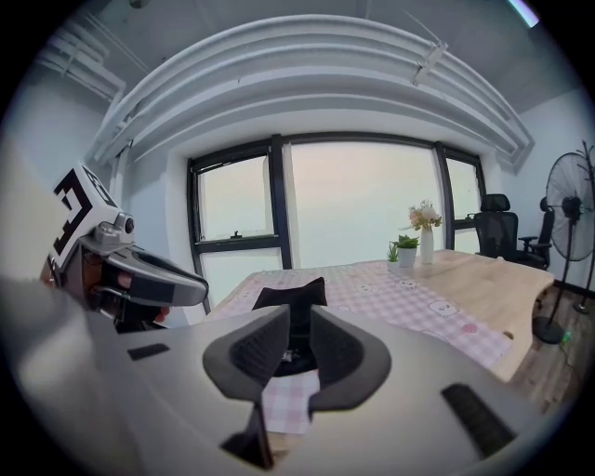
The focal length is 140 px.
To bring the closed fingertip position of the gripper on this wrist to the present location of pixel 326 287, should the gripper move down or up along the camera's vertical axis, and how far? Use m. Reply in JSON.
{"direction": "down", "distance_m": 0.141}

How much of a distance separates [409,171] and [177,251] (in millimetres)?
2301

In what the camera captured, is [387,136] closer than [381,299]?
No

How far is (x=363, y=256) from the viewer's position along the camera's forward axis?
1.196 meters

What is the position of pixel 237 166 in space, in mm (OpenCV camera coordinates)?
(-592, -671, 1160)

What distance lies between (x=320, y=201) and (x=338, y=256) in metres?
0.504

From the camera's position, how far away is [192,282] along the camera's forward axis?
4.61 inches

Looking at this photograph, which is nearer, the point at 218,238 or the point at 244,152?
the point at 244,152

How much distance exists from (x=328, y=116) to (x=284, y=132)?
0.397 meters

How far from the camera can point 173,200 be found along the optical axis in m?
0.966

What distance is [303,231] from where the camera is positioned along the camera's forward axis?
121.0cm

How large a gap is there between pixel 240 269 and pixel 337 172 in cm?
124.2

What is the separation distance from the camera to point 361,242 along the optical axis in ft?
3.895

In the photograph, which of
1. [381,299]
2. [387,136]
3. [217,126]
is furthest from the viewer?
[387,136]

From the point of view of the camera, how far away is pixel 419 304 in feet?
1.032

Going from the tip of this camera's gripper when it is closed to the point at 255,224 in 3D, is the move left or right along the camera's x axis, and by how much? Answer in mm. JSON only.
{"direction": "left", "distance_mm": 407}

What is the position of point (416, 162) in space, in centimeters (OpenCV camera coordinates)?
(118.1, -79.0, 110.1)

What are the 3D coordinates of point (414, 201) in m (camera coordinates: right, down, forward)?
(1.107, -0.370, 1.139)

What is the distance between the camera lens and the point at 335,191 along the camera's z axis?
116.3 cm

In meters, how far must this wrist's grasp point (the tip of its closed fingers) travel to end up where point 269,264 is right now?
1.148

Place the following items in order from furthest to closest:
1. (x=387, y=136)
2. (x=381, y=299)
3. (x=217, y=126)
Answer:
(x=387, y=136) → (x=217, y=126) → (x=381, y=299)

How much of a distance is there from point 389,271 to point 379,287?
0.195 m

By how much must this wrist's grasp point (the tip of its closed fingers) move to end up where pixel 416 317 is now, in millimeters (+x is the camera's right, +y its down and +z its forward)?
(301, 147, 163)

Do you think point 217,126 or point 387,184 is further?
point 387,184

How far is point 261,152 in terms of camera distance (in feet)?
3.584

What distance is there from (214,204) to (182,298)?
1.396 metres

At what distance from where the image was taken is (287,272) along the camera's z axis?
2.526ft
